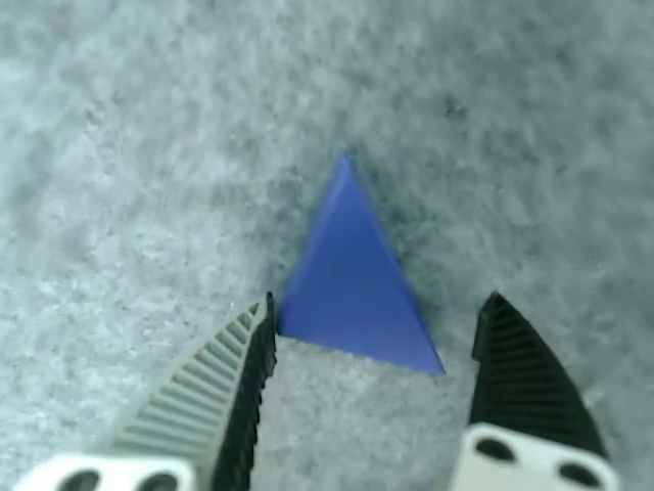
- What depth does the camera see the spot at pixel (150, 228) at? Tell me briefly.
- The depth is 0.11 m.
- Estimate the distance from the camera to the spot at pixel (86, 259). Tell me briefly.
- Its depth is about 0.11 m.
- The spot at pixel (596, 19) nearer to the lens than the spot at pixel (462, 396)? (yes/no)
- yes
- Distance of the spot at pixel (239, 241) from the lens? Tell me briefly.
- Around 0.11 m.
